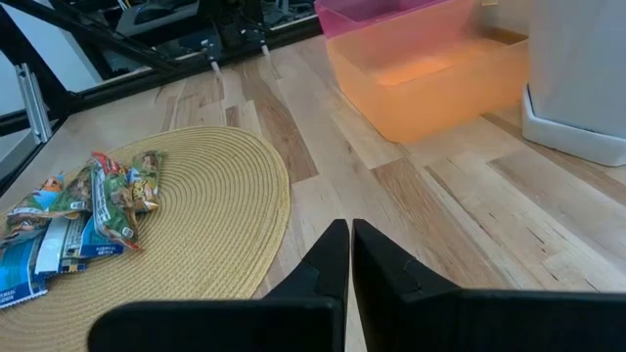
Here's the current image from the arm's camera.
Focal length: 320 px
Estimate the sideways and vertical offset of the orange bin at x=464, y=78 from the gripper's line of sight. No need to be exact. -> Right: 11 cm, up: 4 cm.
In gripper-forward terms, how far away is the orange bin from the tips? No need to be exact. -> About 21 cm.
